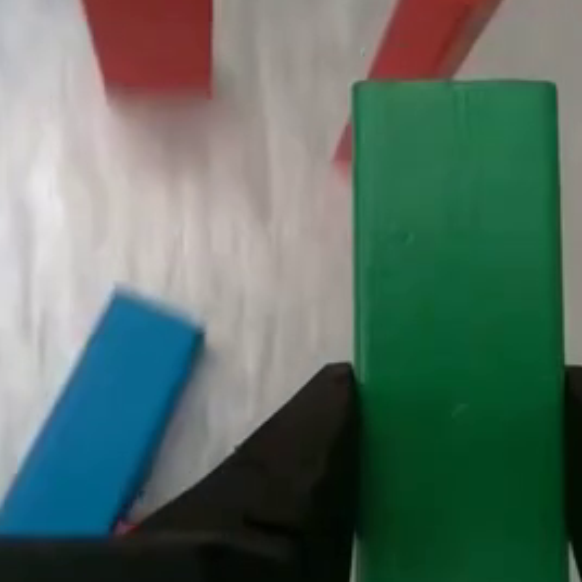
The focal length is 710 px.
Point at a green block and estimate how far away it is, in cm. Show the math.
Position in the image: (459, 244)
Opposite edges: (358, 374), (564, 372)
Size in the image = √((564 - 358)² + (374 - 372)²) = 206 px
Physical size ≈ 2.8 cm
Depth = focal length × physical size / size in the image = 710 × 2.8 / 206 = 9.7 cm
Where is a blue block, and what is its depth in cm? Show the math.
Position in the image: (87, 465)
Opposite edges: (54, 409), (150, 459)
Size in the image = √((150 - 54)² + (459 - 409)²) = 108 px
Physical size ≈ 2.5 cm
Depth = focal length × physical size / size in the image = 710 × 2.5 / 108 = 16.4 cm
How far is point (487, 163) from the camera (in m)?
0.10
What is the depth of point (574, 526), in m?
0.09
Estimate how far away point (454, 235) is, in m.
0.10
